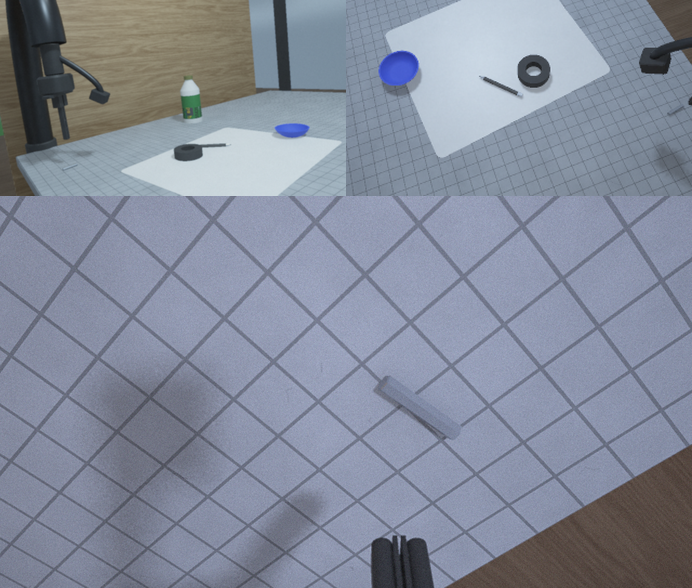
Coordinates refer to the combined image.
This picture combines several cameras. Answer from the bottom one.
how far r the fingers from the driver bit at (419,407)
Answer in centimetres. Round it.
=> 6 centimetres
